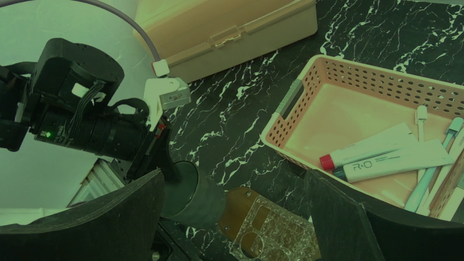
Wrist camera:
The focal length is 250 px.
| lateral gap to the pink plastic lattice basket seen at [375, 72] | Right: 24.8 cm |
